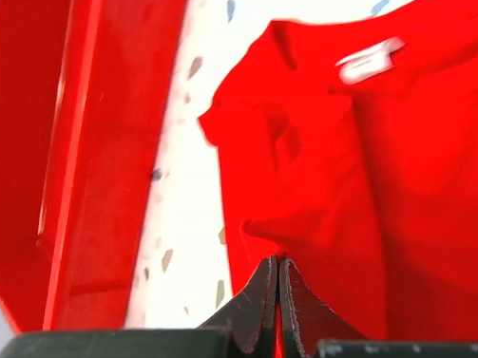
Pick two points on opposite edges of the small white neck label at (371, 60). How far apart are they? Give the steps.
Actual span ≈ 1.3 cm
Opposite edges: (367, 49), (377, 73)
Span in the image = sqrt((377 - 367)^2 + (73 - 49)^2) = 26 px
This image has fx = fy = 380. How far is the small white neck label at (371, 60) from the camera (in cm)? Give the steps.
Depth = focal length * actual span / span in the image = 380 * 1.3 / 26 = 19.0 cm
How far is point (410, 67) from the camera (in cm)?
18.7
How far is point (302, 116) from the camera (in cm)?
21.5
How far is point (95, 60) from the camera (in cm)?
26.3
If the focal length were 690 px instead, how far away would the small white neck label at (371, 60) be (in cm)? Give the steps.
Depth = focal length * actual span / span in the image = 690 * 1.3 / 26 = 34.5 cm
